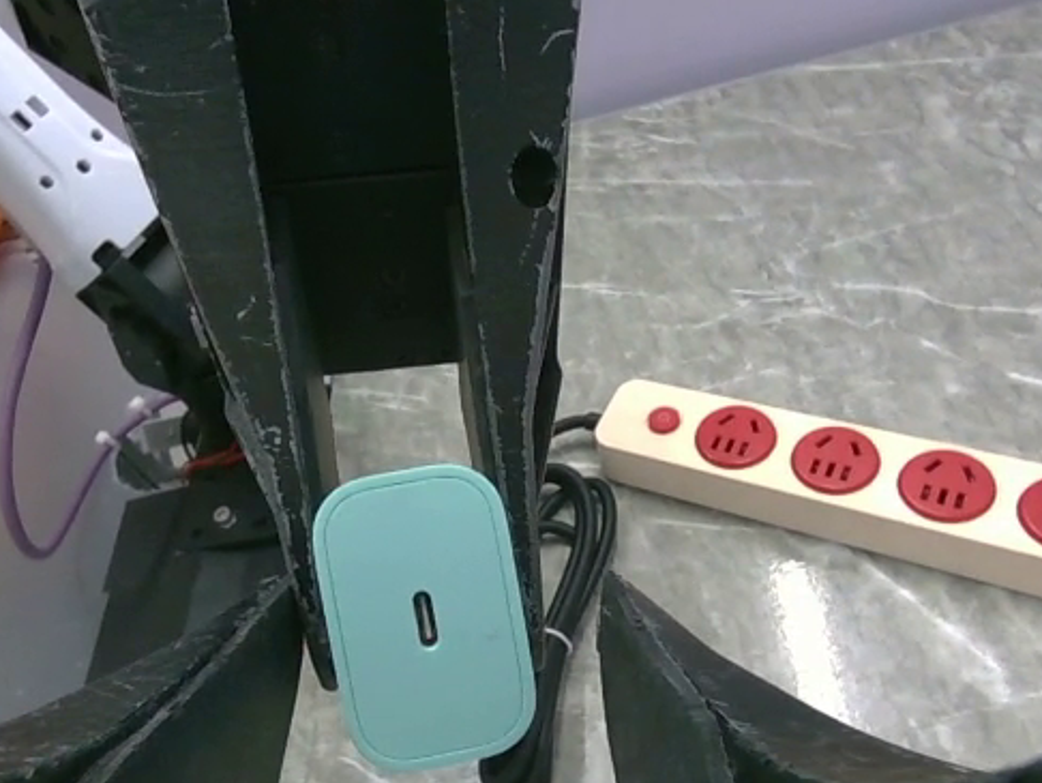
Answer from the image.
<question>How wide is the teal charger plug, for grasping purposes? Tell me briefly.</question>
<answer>Somewhere near 1.1 in.</answer>
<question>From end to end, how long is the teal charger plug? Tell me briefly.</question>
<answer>Best guess, 1.7 in.</answer>
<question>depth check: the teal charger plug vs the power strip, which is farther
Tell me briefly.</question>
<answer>It would be the power strip.</answer>
